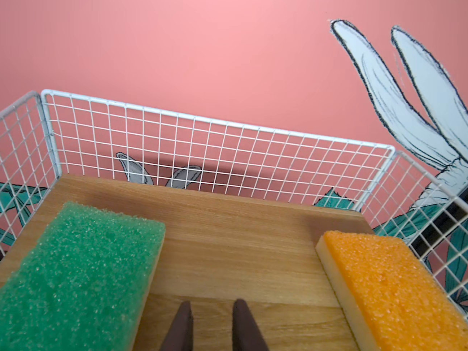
Input: Is the list [the green sponge seen at (65, 302), the orange sponge seen at (415, 313)] already sorted by image x from largest to smallest, with x growing rightward?
Output: no
Input: To approach the green sponge seen at (65, 302) from the side facing the orange sponge seen at (415, 313), do I come in from the left or right, in the camera view?
Output: right
